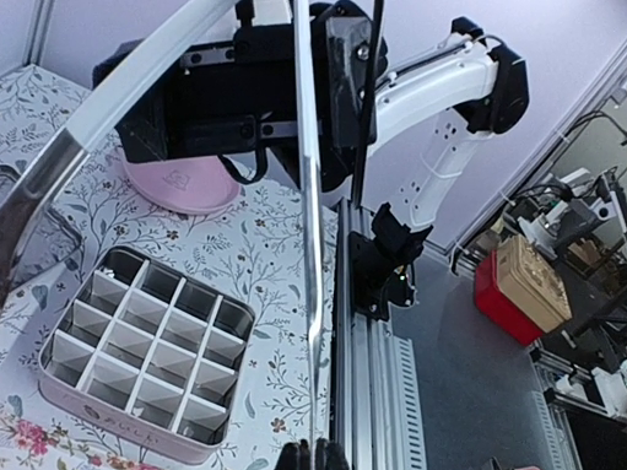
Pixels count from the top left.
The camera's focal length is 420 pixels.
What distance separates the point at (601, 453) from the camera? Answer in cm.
70.3 cm.
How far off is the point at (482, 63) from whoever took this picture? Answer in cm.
37.0 cm.
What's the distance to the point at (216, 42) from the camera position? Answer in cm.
21.5 cm.
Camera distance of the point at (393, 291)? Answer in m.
0.718 m.
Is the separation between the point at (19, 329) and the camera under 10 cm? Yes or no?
No.
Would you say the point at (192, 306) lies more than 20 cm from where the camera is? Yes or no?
Yes.
